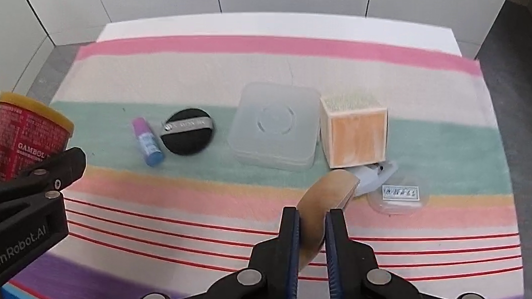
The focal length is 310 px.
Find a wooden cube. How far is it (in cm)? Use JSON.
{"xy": [351, 119], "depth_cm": 24.7}
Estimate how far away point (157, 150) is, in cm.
27.9
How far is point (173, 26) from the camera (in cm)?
39.2
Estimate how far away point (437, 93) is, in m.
0.342
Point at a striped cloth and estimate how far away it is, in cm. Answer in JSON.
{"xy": [182, 223], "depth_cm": 25.9}
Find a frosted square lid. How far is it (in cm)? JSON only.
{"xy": [276, 119], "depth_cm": 28.6}
